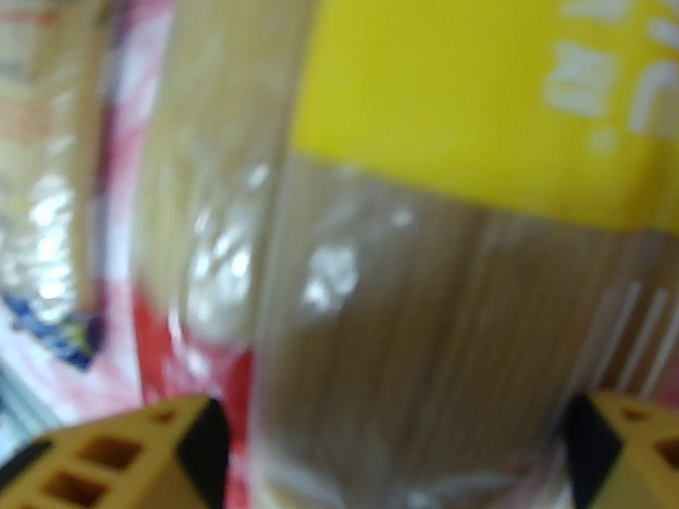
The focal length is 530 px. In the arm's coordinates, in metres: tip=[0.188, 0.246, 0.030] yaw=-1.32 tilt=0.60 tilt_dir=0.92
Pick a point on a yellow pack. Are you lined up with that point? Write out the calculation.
Yellow pack: at (541, 30)
Going straight down, the gripper lands at: (409, 435)
Error right in the picture ≈ 0.023 m
Error up in the picture ≈ 0.070 m
Picture right, in the arm's axes = (cos(yaw), sin(yaw)) = (cos(-1.32), sin(-1.32)) = (0.248, -0.969)
Picture up, in the arm's axes = (-sin(yaw), cos(yaw)) = (0.969, 0.248)
Move = error right × picture right + error up × picture up = 0.023 × (0.248, -0.969) + 0.070 × (0.969, 0.248) = (0.074, -0.005) m
New position = tip + move = (0.188, 0.246) + (0.074, -0.005) = (0.262, 0.241) m
Length of the move = √(0.074² + (-0.005)²) = 0.074 m
Lined up (within 0.02 m)? 0.074 ≥ 0.02, so no
